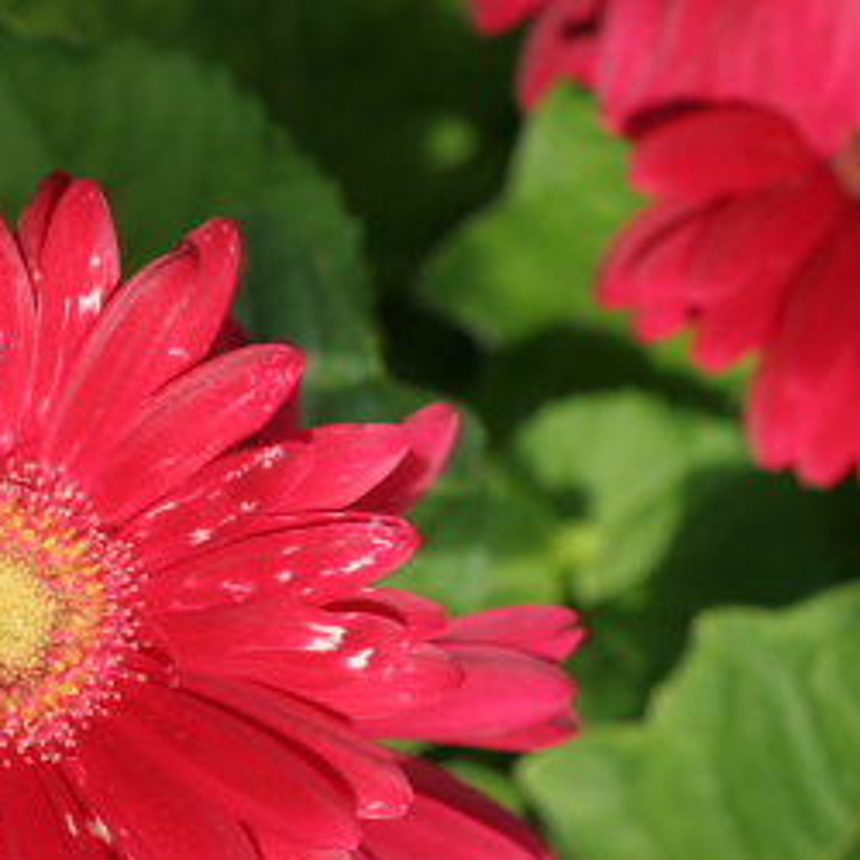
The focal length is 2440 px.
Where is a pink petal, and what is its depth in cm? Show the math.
Location: (283, 565)
Edges: (139, 593), (414, 538)
Size in the image = sqrt((414 - 139)**2 + (593 - 538)**2) = 280 px
Real size ~ 2.5 cm
Distance from the camera = focal length * real size / size in the image = 2440 * 2.5 / 280 = 21.8 cm
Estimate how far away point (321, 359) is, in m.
0.266
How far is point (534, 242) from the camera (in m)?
0.336
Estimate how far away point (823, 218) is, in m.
0.285
